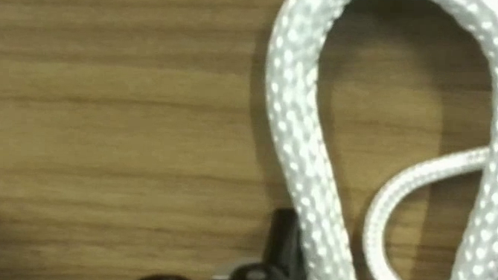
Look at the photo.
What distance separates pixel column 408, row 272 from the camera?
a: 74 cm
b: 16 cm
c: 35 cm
b: 16 cm
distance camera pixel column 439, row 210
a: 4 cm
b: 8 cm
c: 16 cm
c: 16 cm
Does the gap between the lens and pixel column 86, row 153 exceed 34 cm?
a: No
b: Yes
a: No
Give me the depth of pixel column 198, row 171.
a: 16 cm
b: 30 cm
a: 16 cm
